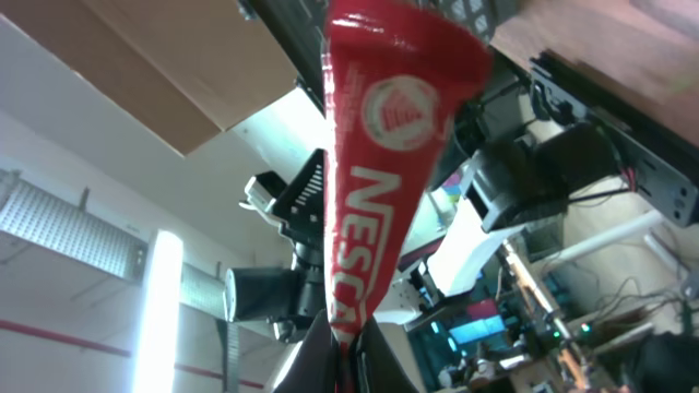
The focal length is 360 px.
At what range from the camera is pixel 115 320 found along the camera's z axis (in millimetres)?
2030

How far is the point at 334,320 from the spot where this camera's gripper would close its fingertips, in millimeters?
17

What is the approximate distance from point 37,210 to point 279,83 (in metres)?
1.683

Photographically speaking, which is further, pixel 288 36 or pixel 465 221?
pixel 465 221

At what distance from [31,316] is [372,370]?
2372 millimetres

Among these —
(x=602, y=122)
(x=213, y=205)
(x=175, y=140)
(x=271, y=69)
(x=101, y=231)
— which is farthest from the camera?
(x=213, y=205)

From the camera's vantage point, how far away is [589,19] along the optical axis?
329mm

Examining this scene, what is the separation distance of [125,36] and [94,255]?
1.602 m

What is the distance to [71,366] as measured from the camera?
1.743 metres

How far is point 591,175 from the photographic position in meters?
0.336

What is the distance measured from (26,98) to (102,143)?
43.3 cm

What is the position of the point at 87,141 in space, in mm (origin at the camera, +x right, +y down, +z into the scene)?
(-1682, -351, 2287)

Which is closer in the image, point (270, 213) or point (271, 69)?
point (270, 213)

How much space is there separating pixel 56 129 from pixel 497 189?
269.7 centimetres

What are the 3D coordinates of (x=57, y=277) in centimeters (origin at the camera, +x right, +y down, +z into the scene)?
(-149.2, 42.7, 181.2)

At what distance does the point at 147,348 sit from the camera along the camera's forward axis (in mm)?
1747

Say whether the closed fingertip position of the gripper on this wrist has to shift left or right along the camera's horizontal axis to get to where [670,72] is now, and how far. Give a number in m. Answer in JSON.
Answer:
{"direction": "right", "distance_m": 0.254}

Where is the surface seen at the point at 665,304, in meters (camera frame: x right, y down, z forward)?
(1.965, 0.670, 2.161)

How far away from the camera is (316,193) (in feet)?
1.121

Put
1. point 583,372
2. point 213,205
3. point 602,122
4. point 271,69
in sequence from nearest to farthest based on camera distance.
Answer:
point 602,122, point 271,69, point 583,372, point 213,205

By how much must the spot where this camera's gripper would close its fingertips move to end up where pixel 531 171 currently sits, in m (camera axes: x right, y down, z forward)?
(0.177, -0.057, 0.242)

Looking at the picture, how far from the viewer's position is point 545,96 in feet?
1.415

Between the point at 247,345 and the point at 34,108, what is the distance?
84.00 inches

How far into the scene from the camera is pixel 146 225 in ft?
8.123

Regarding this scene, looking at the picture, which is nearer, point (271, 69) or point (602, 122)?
point (602, 122)

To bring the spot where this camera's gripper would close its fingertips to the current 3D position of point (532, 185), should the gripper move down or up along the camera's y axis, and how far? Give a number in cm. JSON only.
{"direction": "up", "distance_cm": 4.4}

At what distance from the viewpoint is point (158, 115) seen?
853 mm
